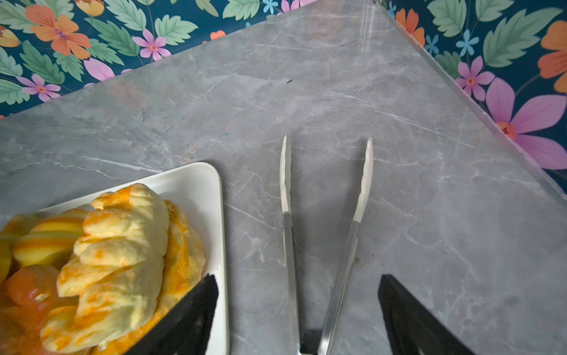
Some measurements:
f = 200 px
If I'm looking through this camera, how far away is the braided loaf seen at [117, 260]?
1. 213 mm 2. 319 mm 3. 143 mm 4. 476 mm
3
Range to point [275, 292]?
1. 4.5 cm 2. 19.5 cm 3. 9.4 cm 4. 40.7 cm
2
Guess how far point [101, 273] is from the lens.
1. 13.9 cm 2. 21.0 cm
1
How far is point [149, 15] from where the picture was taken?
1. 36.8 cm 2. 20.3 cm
1
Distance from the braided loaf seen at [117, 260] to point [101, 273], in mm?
10 mm
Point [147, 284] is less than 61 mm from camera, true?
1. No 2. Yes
1
